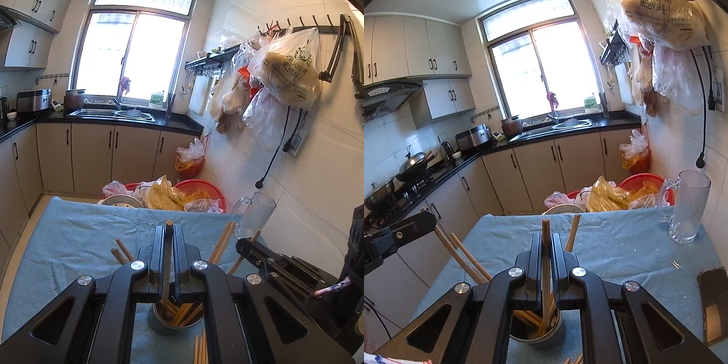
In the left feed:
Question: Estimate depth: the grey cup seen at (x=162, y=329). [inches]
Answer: 7.9 inches

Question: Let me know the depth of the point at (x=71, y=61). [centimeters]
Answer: 118.5 centimeters

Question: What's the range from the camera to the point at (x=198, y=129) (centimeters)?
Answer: 142.4 centimeters

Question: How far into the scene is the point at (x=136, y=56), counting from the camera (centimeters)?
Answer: 143.9 centimeters

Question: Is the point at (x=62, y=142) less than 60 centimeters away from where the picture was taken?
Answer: no

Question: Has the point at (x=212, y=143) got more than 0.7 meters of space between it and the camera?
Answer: yes

